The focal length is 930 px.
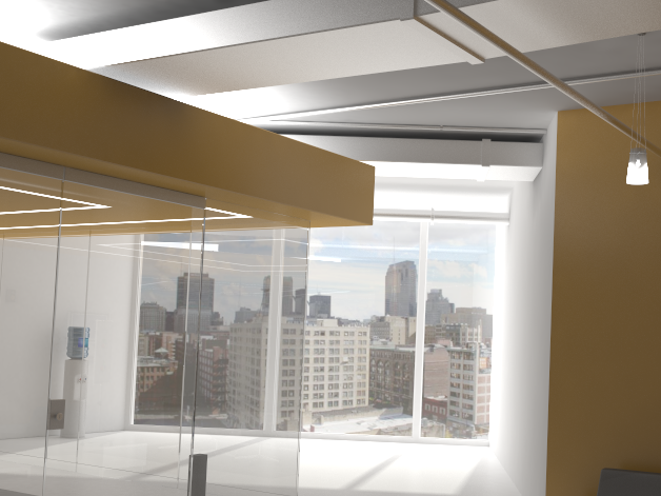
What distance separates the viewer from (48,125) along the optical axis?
7355 mm

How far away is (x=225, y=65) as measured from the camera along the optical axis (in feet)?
24.6

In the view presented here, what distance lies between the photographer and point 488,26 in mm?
6185

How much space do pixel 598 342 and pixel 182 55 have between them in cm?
513

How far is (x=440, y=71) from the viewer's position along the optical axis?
889 cm

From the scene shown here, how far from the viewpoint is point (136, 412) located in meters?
8.65

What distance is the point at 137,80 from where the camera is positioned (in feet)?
26.7

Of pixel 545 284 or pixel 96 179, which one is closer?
pixel 96 179

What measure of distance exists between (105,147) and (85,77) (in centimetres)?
57

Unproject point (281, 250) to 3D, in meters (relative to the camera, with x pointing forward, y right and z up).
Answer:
(10.42, -0.54, -0.03)

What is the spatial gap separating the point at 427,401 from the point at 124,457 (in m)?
10.1

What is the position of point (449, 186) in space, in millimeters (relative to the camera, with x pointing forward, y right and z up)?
(15264, 1960, 999)

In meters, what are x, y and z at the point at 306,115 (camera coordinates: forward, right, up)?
(10.70, -0.26, 1.50)

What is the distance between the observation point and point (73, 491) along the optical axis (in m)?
8.05

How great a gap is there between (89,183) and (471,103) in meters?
4.10

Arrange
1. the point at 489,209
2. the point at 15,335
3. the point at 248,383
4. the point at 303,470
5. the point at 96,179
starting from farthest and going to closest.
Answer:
the point at 489,209
the point at 303,470
the point at 248,383
the point at 96,179
the point at 15,335

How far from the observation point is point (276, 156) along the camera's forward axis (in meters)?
9.59

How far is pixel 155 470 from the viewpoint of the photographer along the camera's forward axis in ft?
28.9

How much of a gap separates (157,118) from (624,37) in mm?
4019

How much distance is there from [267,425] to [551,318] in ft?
10.8

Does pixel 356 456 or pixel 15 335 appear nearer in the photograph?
pixel 15 335

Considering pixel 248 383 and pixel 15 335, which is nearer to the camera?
pixel 15 335

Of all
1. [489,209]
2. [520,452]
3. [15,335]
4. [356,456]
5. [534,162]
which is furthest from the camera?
[489,209]
